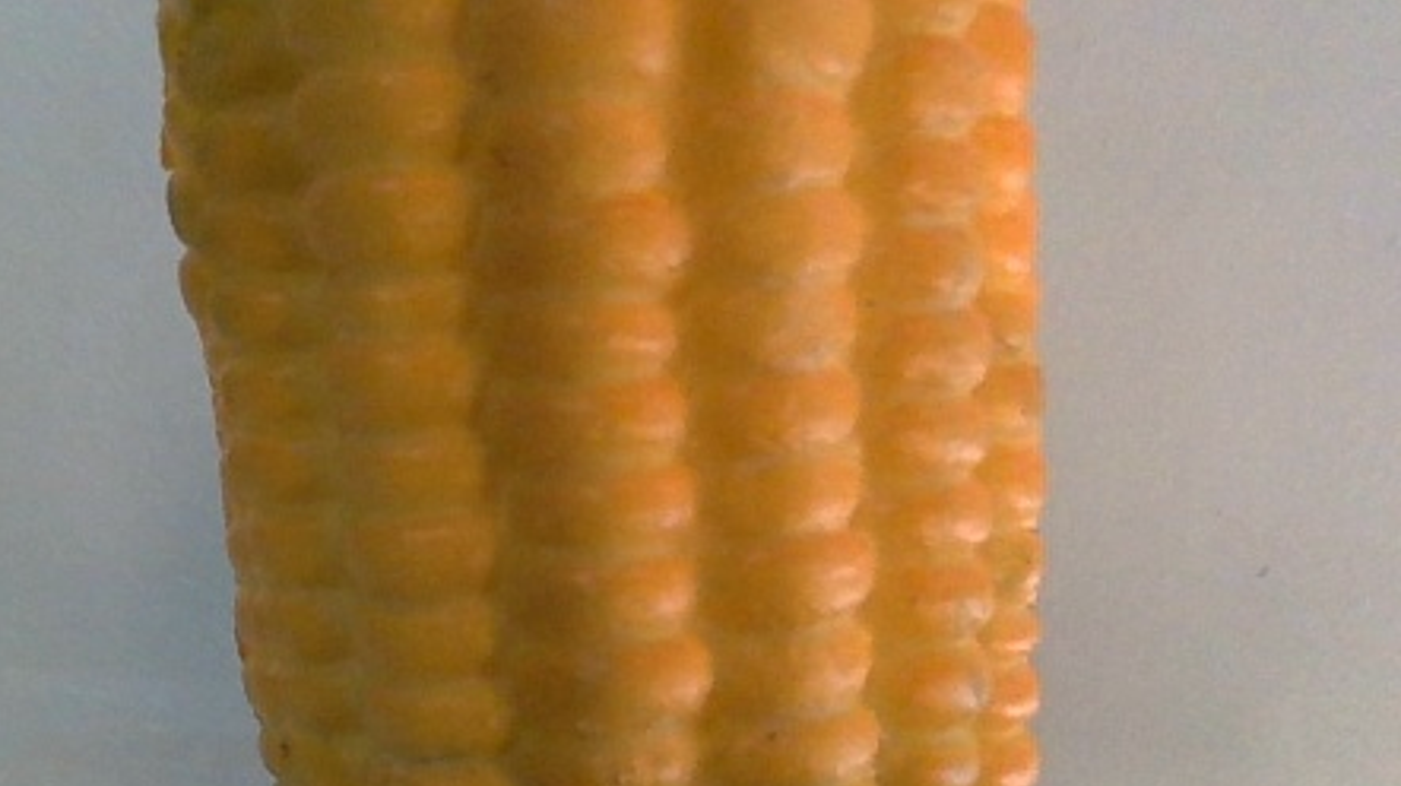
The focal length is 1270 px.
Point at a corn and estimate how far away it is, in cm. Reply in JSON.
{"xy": [597, 141], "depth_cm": 5.4}
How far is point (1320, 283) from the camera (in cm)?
14.7
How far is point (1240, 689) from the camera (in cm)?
15.2
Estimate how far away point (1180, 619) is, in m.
0.15
